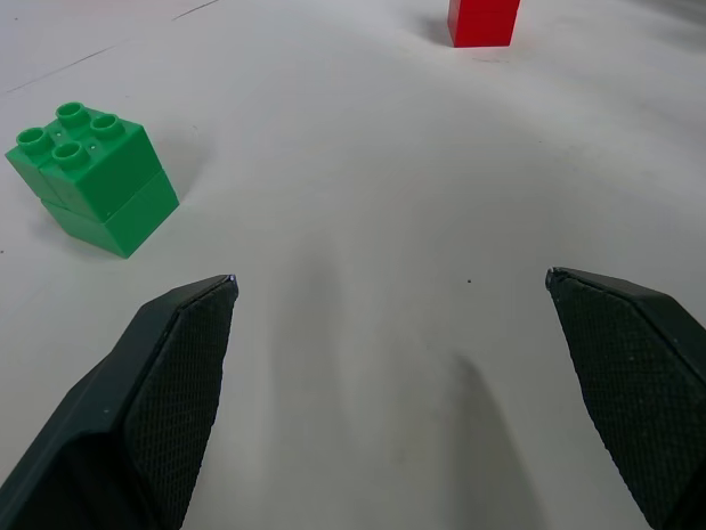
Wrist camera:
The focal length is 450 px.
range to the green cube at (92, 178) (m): 0.14
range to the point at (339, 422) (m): 0.12
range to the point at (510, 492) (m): 0.10
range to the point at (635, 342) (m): 0.07
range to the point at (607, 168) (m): 0.18
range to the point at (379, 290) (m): 0.14
